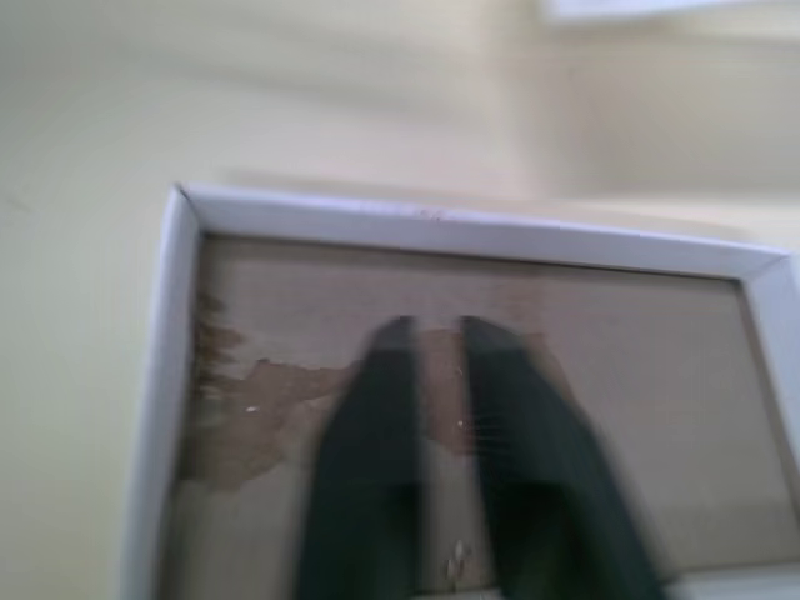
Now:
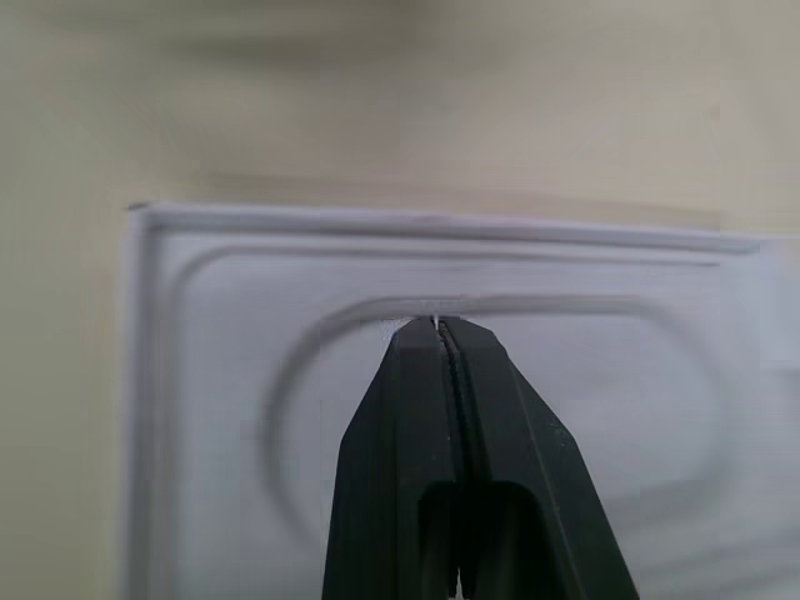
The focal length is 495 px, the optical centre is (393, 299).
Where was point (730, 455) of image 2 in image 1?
out of view
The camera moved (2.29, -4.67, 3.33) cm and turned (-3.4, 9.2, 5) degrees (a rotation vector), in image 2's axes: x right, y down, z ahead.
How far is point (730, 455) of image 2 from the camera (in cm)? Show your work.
Same point in image 1: out of view, so can't triangulate
Depth by eye ≈ 12.3 cm
